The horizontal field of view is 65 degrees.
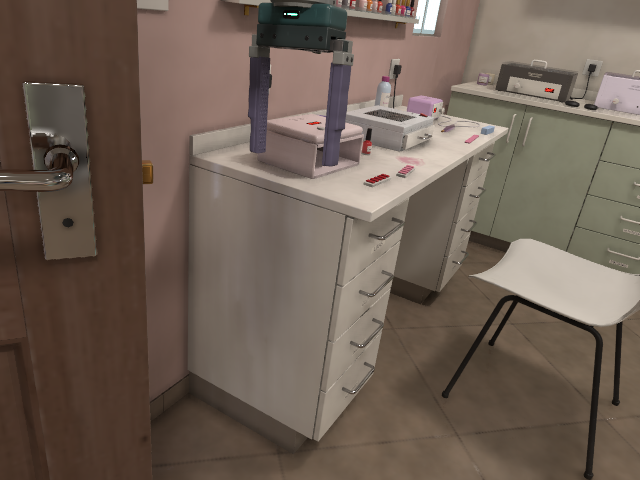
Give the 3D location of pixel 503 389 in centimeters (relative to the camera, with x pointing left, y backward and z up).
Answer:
(-65.7, -179.3, -53.5)

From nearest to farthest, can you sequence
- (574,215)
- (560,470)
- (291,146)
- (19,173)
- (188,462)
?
(19,173) < (291,146) < (188,462) < (560,470) < (574,215)

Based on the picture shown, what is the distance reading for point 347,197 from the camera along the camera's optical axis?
3.674 feet

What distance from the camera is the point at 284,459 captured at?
55.36 inches

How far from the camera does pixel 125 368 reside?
517 mm

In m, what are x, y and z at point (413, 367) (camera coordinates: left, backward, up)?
(-0.345, -1.846, -0.470)

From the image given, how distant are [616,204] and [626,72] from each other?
81.1 cm

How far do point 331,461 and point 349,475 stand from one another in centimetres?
6.5

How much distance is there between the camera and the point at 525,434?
160.4 centimetres

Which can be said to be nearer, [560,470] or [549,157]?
[560,470]

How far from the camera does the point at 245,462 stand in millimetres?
1382

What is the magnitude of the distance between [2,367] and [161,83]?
31.87 inches

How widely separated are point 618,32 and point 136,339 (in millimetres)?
3092

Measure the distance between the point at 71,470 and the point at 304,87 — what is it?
4.415 ft

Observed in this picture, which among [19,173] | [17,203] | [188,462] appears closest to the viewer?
[19,173]

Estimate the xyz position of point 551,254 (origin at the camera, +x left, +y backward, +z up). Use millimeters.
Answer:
(-815, -1763, -51)

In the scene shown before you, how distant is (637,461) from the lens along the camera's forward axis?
5.105 feet

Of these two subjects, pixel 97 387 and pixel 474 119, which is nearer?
pixel 97 387

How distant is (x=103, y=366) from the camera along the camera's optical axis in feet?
1.658

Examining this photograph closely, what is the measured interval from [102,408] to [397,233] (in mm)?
993

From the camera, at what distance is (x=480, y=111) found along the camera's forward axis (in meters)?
2.678

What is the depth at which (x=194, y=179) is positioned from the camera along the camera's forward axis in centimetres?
129.0
